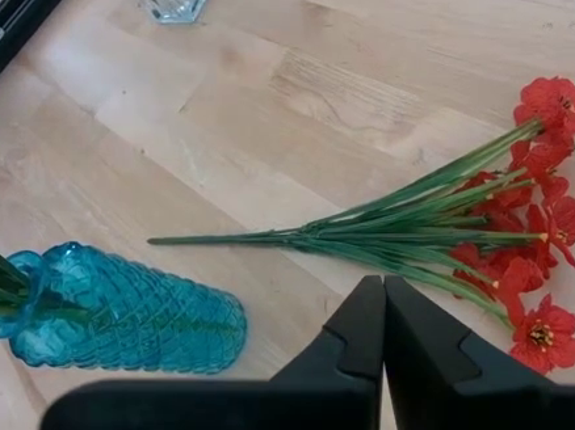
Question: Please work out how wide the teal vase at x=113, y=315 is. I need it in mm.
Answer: 53 mm

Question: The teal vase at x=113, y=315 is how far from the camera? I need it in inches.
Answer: 7.2 in

